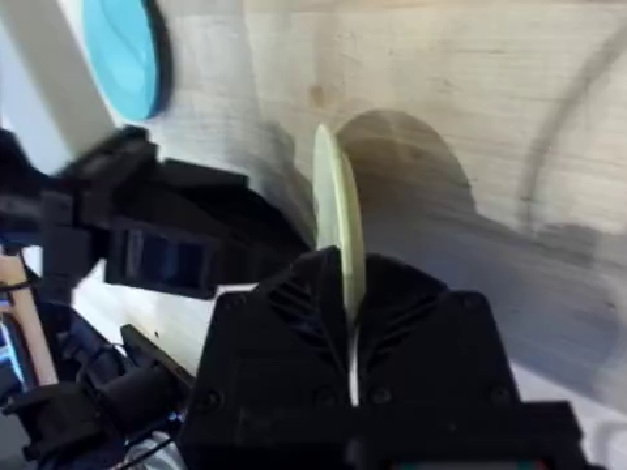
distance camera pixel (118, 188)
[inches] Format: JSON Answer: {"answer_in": 8.9}
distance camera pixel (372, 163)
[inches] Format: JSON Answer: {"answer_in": 9.2}
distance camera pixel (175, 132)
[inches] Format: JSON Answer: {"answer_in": 14.4}
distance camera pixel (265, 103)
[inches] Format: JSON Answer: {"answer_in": 11.0}
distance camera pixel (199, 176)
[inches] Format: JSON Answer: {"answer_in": 11.1}
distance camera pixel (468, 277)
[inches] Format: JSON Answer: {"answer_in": 8.4}
